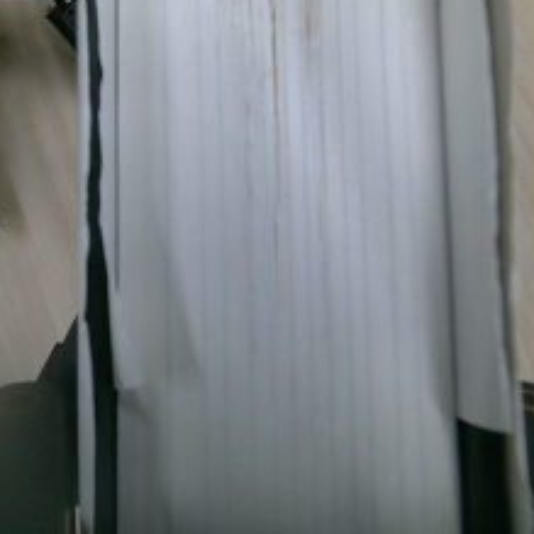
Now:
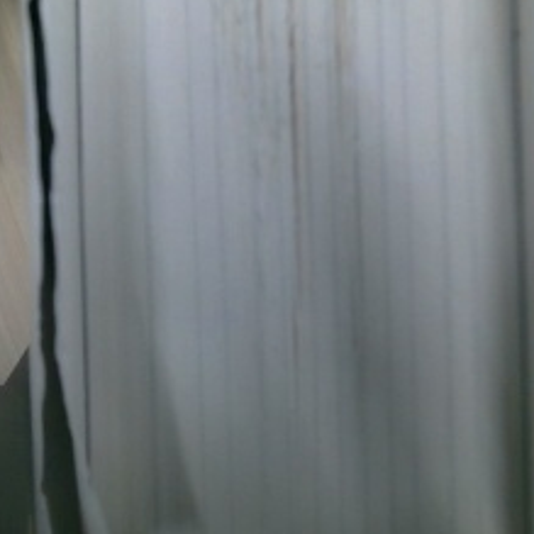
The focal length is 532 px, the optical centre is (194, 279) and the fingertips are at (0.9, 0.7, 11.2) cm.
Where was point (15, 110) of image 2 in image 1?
[42, 187]
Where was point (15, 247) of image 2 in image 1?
[38, 313]
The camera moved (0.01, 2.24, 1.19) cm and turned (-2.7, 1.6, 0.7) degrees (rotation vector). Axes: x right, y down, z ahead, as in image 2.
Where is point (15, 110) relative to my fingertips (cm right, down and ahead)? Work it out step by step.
Same point in image 1: (42, 187)
Lens distortion: small
Corrected for the turn = (42, 187) rotated by (2.7, -1.6, -0.7) degrees = (23, 162)
Parallax in y = 162 − 110 = 52 px
Pixels from centre = 162 − 279 = -117 px
Depth = (focal length × move down − pixels from centre × move ahead) ÷ parallax = (532 × 2.24 − (-117) × 1.19) ÷ 52 = (1191.68 − (-139.23)) ÷ 52 = 1330.91 ÷ 52 = 25.6 cm
Right of the camera = (x − centre x) × depth ÷ focal length = (15 − 194) × 25.6 ÷ 532 = -8.6 cm
Down from the camera = (y − centre y) × depth ÷ focal length = (110 − 279) × 25.6 ÷ 532 = -8.1 cm
From the fingertips = (right, down, depth) − fingertips = (-8.6, -8.1, 25.6) − (0.9, 0.7, 11.2) = (-9.5, -8.8, 14.4) cm
Between the fingers? no
